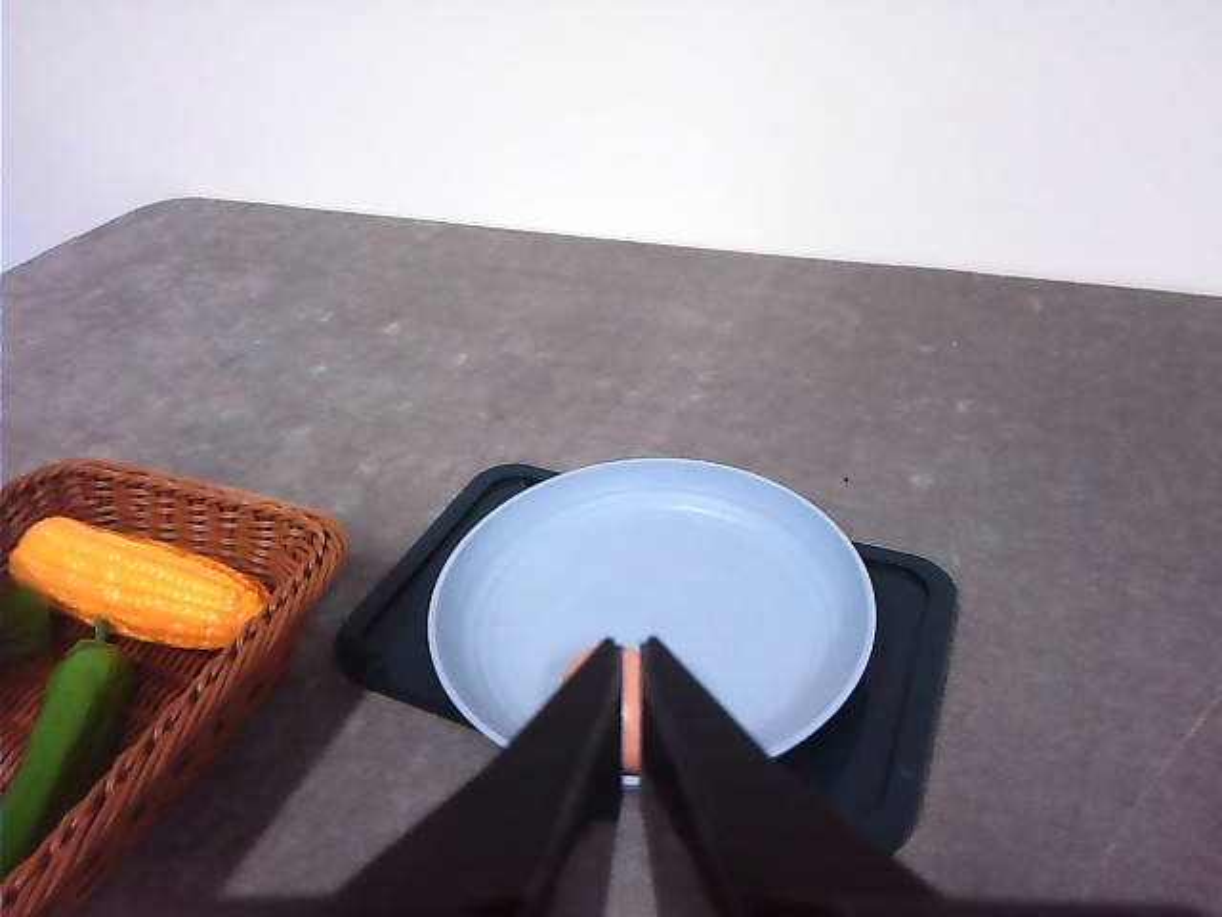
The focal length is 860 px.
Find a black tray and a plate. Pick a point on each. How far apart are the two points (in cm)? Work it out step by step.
Black tray: pixel (867, 759), depth ≈ 34.9 cm
Plate: pixel (701, 554), depth ≈ 44.0 cm
Offset in the image plane ≈ 9.3 cm
Depth offset = 44.0 - 34.9 = 9.1 cm
Distance = √(offset in the image plane² + depth offset²) = √(9.3² + 9.1²) = 13.0 cm
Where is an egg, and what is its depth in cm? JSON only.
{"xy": [631, 663], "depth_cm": 11.3}
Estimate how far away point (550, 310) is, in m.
0.689
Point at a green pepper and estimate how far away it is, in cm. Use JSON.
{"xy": [79, 726], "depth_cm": 33.9}
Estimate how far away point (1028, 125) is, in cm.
62.6
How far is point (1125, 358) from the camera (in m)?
0.581
